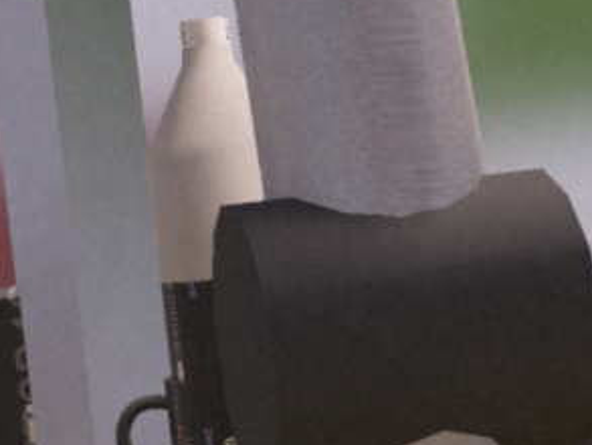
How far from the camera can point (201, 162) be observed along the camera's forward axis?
1.022 metres

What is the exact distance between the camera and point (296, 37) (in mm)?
573

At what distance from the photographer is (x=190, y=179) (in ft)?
3.360

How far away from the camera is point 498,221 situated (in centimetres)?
55.9
